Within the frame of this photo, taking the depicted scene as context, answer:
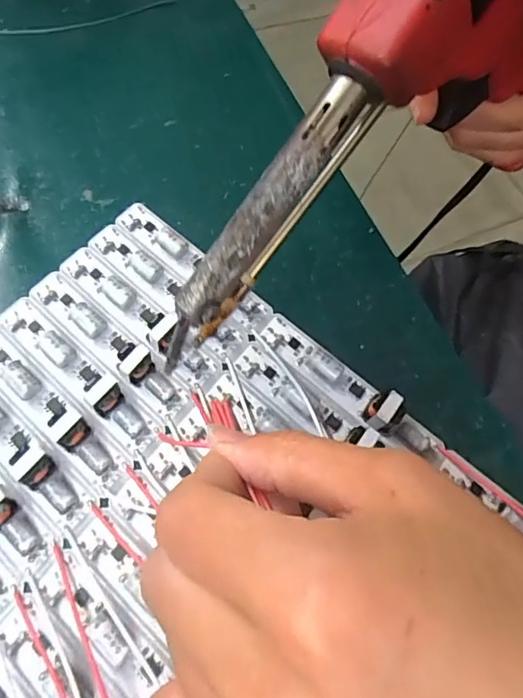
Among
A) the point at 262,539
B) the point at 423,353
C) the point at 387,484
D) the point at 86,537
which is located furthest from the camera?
the point at 423,353

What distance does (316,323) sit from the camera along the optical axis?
0.20 m

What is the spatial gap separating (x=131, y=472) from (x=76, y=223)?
0.333 ft

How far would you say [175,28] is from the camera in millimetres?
252

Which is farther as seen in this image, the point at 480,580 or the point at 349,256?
the point at 349,256

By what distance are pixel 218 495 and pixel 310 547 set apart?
28 mm

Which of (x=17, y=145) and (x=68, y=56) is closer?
(x=17, y=145)

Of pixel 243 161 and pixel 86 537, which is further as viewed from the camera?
pixel 243 161

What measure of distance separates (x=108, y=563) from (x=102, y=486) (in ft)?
0.07

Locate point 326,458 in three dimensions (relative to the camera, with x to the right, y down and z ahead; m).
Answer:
(0.016, 0.026, 0.144)

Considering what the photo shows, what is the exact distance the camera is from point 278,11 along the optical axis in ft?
4.20

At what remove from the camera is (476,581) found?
113 mm

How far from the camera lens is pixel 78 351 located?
18.6 cm

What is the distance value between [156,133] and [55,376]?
12.0 centimetres

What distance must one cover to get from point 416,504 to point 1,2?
30.7cm

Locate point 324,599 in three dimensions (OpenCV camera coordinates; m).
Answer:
(0.010, 0.041, 0.101)

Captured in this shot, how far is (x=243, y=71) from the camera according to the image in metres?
0.25

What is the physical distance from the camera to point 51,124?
0.718ft

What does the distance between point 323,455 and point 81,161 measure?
0.539 ft

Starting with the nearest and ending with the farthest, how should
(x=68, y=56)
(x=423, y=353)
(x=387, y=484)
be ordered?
(x=387, y=484) < (x=423, y=353) < (x=68, y=56)

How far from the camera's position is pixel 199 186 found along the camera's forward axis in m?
0.22

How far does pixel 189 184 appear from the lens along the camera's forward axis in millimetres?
219

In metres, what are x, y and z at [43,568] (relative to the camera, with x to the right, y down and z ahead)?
(-0.067, 0.063, 0.165)
